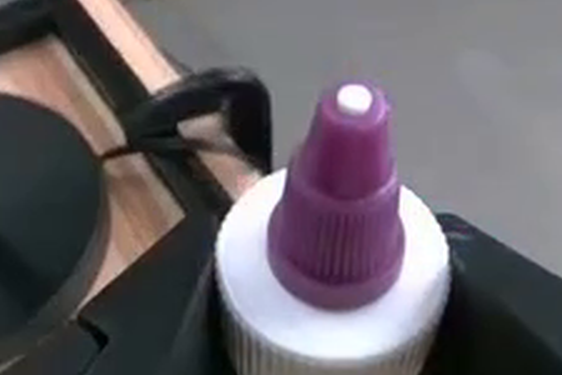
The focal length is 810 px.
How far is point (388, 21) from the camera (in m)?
1.744
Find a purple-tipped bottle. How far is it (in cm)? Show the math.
Position in the image: (333, 218)
Edges: (283, 196), (398, 196)
Size in the image = 398 - 283 = 115 px
Real size ≈ 1.1 cm
Depth = focal length · real size / size in the image = 810 · 1.1 / 115 = 7.7 cm
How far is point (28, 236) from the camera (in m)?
0.379
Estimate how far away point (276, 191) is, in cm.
9.5
